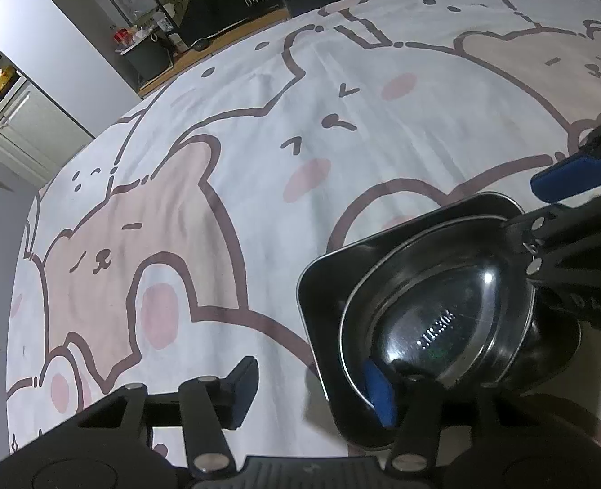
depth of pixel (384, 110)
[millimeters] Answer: 296 millimeters
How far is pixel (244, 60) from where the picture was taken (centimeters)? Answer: 43.4 centimeters
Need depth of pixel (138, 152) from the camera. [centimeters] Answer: 41.9 centimeters
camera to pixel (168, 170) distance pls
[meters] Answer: 0.368 meters
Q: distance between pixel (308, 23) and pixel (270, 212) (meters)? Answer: 0.345 meters
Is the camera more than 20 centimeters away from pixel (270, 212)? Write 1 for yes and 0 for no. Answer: 1
